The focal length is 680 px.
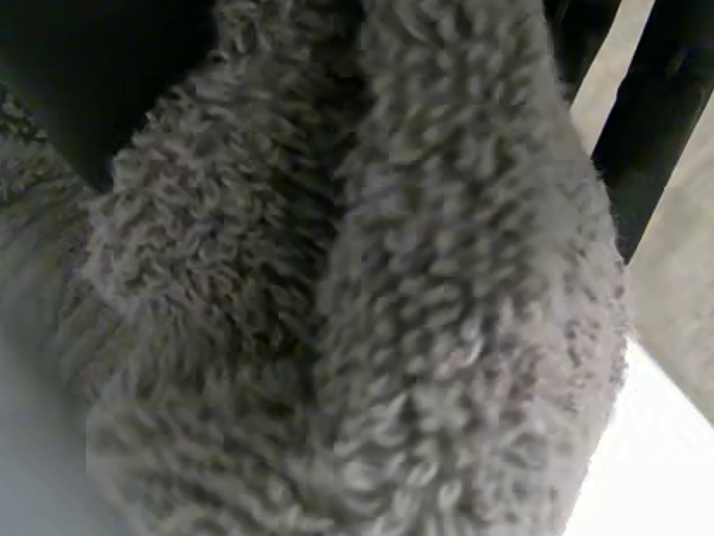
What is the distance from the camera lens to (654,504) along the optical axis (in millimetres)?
307

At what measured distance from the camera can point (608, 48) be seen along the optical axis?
0.653m

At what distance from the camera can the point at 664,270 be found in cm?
60.9

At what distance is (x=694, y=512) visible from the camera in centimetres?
34.0

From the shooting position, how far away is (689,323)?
59.3cm

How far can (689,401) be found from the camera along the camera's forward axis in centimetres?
58.8

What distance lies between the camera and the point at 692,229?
59.8cm

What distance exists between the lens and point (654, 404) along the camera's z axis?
1.522 ft
